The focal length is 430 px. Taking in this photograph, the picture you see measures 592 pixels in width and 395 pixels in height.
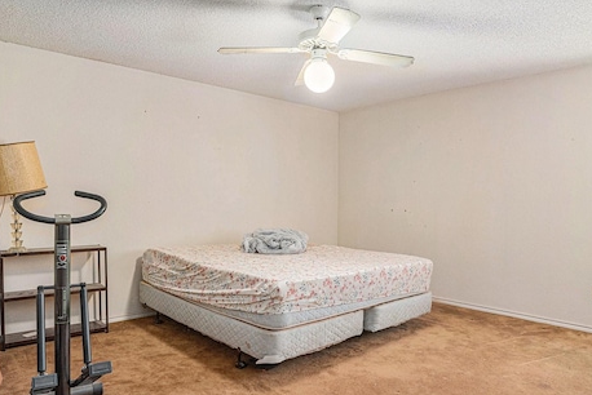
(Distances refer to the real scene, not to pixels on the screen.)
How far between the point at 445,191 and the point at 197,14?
3.13 metres

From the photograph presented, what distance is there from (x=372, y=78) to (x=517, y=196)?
5.99 ft

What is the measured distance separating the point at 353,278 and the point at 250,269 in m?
0.74

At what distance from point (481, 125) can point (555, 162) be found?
81 centimetres

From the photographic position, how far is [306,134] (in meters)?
5.54

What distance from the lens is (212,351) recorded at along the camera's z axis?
316 centimetres

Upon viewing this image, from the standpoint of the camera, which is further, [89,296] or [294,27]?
[89,296]

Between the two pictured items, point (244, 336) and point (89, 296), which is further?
point (89, 296)

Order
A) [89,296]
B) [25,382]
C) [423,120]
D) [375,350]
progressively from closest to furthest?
1. [25,382]
2. [375,350]
3. [89,296]
4. [423,120]

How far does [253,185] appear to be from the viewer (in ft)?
16.4

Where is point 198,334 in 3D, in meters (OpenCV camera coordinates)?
(-0.81, 1.15, 3.58)

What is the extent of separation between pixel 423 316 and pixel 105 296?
2970mm

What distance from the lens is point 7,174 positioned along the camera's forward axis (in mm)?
3050

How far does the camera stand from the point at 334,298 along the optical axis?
2.91 metres

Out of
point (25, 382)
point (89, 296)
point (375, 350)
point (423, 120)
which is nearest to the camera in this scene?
point (25, 382)

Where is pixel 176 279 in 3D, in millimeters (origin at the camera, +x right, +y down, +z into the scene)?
(-976, 673, 3518)

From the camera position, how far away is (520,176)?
4103 mm

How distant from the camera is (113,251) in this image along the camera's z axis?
13.1 ft

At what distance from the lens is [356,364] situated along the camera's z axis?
9.45 ft

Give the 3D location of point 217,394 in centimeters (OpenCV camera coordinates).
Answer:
(-45, 113, 245)

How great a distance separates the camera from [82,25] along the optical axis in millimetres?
3098

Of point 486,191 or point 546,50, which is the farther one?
point 486,191

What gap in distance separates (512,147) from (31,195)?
4.00 metres
